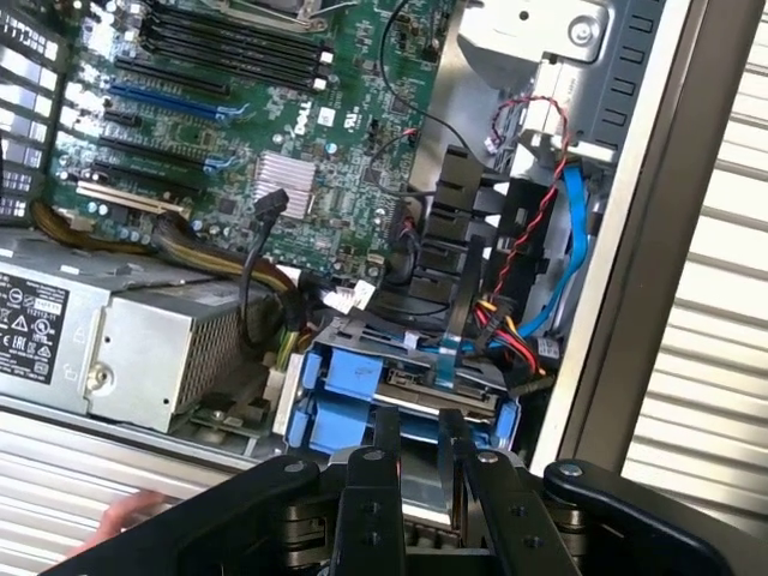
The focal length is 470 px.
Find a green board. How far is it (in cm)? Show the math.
Position in the image: (340, 240)
Edges: (68, 88), (381, 142)
Apparent size = sqrt((381 - 68)^2 + (142 - 88)^2) = 318 px
Physical size ≈ 25.7 cm
Depth = focal length * physical size / apparent size = 470 * 25.7 / 318 = 38.0 cm
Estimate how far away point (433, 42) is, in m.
0.364
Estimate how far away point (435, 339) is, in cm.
29.8
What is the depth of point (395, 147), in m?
0.374
